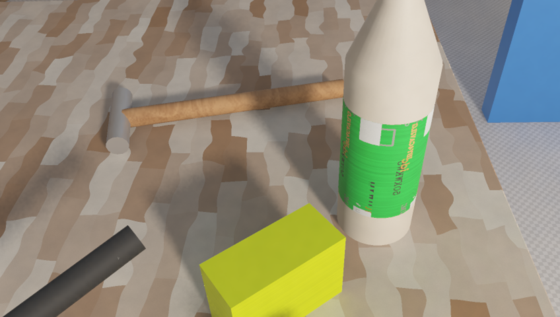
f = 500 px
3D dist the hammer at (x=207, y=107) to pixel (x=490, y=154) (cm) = 147.5
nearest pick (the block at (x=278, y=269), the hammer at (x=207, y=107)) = block
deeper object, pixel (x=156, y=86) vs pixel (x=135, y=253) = pixel (x=156, y=86)
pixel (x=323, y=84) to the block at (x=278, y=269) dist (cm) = 34.2
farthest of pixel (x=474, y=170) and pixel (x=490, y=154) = pixel (x=490, y=154)
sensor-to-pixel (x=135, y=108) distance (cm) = 63.9
